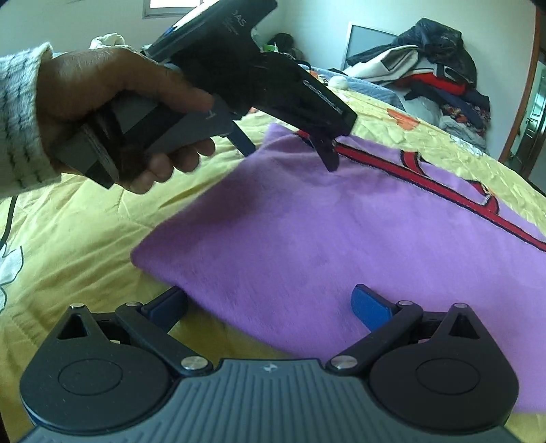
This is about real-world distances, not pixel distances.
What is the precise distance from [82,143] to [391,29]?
106.26 inches

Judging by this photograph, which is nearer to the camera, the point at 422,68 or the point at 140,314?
the point at 140,314

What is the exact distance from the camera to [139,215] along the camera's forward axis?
0.645 ft

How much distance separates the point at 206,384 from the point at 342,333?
105mm

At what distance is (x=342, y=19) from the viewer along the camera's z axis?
190.9cm

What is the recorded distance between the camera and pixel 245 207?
0.645 feet

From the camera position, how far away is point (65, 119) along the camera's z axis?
0.10 meters

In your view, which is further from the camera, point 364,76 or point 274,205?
point 364,76

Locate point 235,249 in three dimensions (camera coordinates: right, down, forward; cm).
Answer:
(-2.3, 1.4, 16.9)

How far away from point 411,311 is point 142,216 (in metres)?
0.20

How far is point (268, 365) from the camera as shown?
0.06 metres

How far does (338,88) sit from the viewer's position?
657mm

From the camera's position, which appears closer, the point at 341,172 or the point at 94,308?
the point at 94,308

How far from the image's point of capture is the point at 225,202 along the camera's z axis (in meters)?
0.20

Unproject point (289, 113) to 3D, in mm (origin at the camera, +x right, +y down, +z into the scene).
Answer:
(15, -89, 184)

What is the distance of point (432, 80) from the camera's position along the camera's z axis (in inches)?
52.25

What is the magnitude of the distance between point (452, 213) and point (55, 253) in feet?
1.25

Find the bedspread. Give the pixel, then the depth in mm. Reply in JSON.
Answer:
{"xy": [68, 238], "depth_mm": 167}
